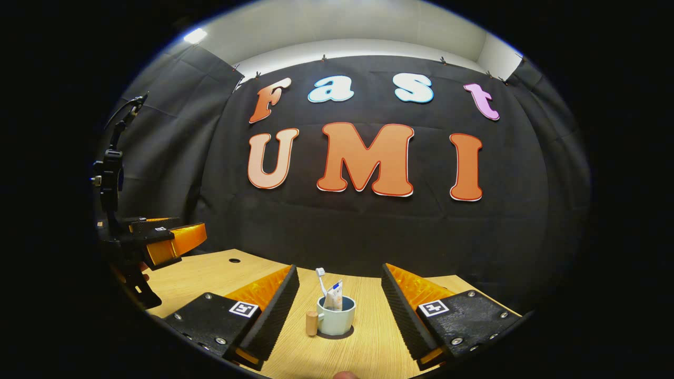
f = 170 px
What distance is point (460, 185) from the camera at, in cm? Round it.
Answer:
52 centimeters.
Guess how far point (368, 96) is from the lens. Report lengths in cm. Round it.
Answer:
64 centimeters.
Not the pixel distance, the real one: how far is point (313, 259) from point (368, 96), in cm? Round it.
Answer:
87 centimeters.
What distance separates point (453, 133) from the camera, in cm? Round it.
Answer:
53 centimeters.
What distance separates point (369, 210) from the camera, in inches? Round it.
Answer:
24 inches.
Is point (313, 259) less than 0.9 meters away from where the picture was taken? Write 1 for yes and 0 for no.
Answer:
1
